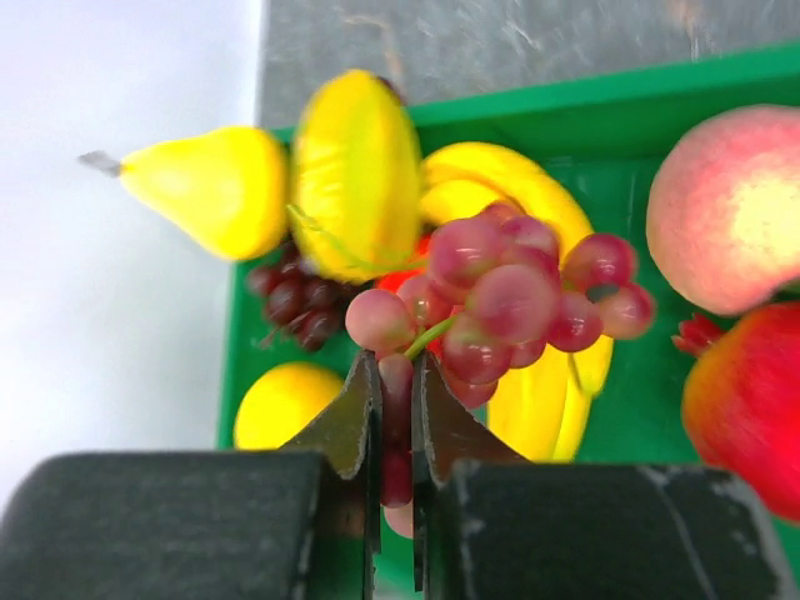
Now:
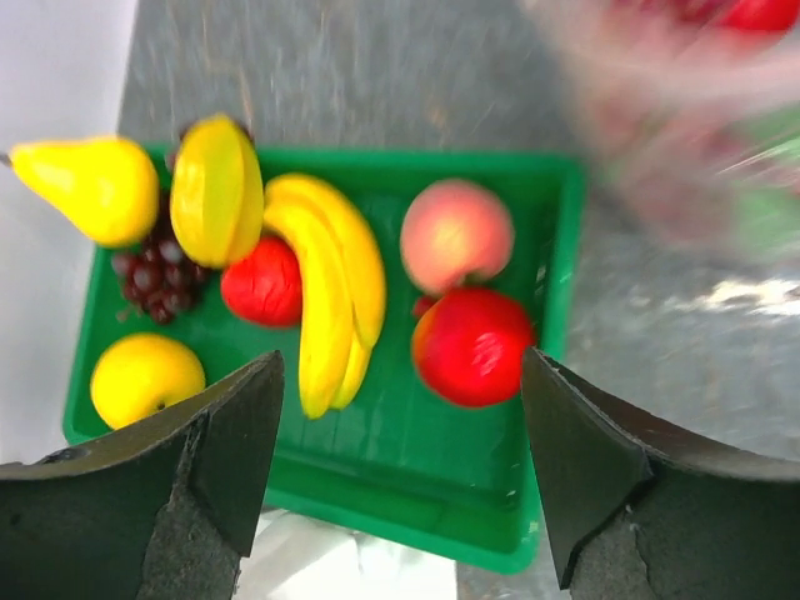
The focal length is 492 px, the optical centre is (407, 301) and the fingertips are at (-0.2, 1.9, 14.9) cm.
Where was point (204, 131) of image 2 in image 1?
[332, 95]
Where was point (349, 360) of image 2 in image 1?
[563, 418]
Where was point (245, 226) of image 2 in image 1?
[396, 219]
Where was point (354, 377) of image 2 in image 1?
[571, 440]
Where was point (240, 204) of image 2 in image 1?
[387, 189]
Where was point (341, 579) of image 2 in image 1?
out of view
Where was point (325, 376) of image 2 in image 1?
[531, 444]
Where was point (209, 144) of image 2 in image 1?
[340, 111]
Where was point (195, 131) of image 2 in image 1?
[322, 97]
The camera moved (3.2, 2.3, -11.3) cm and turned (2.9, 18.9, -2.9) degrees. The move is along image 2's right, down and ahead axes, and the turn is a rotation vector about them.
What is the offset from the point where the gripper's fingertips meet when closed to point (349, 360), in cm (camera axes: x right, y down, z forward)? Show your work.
In image 1: (563, 418)
Lens distortion: small
With the camera's turn undone = (563, 418) rotated by (-2.9, -18.9, 2.9) degrees = (390, 442)
Disparity in y = 442 - 360 = 82 px
Pixels from centre = 442 - 301 = 141 px
Depth = (focal length * move down - pixels from centre * move ahead) / disparity = (492 * 2.3 - 141 * (-11.3)) / 82 = (1131.6 - (-1593.3)) / 82 = 2724.9 / 82 = 33.2 cm
Right of the camera = (x - centre x) * depth / focal length = (349 - 407) * 33.2 / 492 = -3.9 cm
Down from the camera = (y - centre y) * depth / focal length = (360 - 301) * 33.2 / 492 = 4.0 cm
Offset = (right, down, depth) - fingertips = (-3.9, 4.0, 33.2) - (-0.2, 1.9, 14.9) = (-3.7, 2.1, 18.3) cm
Is that point where the fingertips would close? no
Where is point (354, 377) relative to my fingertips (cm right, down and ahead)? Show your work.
In image 1: (571, 440)
Lens distortion: small
With the camera's turn undone = (571, 440) rotated by (-2.9, -18.9, 2.9) degrees = (397, 464)
Disparity in y = 464 - 377 = 87 px
Pixels from centre = 464 - 301 = 163 px
Depth = (focal length * move down - pixels from centre * move ahead) / disparity = (492 * 2.3 - 163 * (-11.3)) / 87 = (1131.6 - (-1841.9)) / 87 = 2973.5 / 87 = 34.2 cm
Right of the camera = (x - centre x) * depth / focal length = (354 - 407) * 34.2 / 492 = -3.7 cm
Down from the camera = (y - centre y) * depth / focal length = (377 - 301) * 34.2 / 492 = 5.3 cm
Offset = (right, down, depth) - fingertips = (-3.7, 5.3, 34.2) - (-0.2, 1.9, 14.9) = (-3.5, 3.4, 19.3) cm
Is that point where the fingertips would close? no
